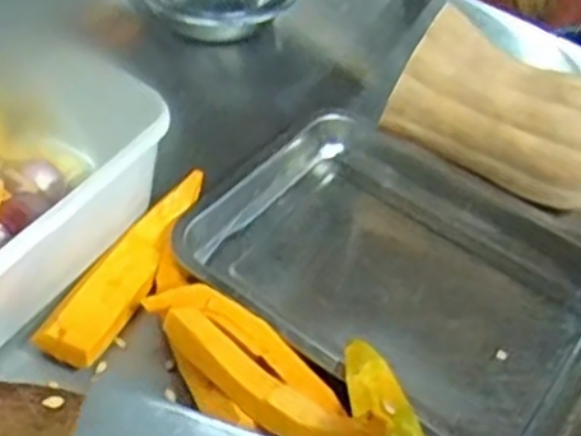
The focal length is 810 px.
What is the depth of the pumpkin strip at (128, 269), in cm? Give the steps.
Edges: (203, 172), (45, 355)
Actual span ≈ 19.6 cm
Span in the image = √((203 − 45)² + (355 − 172)²) = 242 px
Depth = focal length × actual span / span in the image = 810 × 19.6 / 242 = 65.6 cm
